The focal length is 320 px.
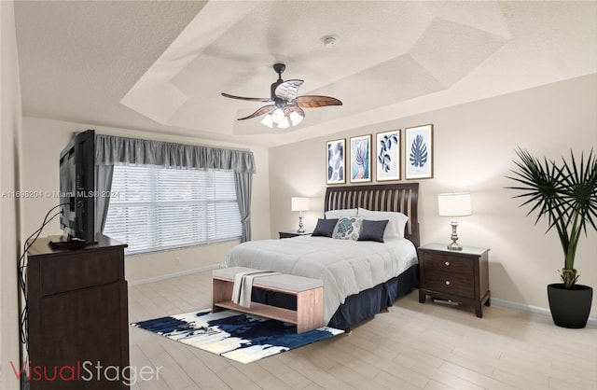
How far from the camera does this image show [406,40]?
9.27 feet

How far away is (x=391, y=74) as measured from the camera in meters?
3.45

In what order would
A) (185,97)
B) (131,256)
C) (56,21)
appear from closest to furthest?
1. (56,21)
2. (185,97)
3. (131,256)

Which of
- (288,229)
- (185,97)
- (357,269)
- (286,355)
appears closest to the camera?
(286,355)

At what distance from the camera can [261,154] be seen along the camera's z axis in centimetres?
682

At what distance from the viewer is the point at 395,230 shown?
437 centimetres

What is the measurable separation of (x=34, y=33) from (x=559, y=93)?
4.69 m

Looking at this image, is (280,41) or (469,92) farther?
(469,92)

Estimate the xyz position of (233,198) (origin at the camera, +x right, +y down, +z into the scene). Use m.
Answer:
(-1.28, 0.06, 6.34)

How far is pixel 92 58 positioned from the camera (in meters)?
2.54

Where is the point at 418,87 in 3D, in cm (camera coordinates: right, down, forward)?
(137, -123, 367)

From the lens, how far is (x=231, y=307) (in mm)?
3498

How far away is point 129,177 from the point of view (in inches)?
195

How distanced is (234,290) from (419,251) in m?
2.25

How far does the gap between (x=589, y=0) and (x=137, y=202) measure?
5.52 metres

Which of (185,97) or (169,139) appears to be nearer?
(185,97)

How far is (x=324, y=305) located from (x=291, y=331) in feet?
1.39

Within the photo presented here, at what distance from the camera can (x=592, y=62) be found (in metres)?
3.02

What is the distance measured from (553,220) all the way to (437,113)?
74.1 inches

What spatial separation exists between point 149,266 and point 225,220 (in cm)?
159

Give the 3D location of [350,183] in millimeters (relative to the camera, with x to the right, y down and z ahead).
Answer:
(869, -196, 5387)

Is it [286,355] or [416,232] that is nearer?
[286,355]

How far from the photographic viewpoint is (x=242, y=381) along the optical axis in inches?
90.1
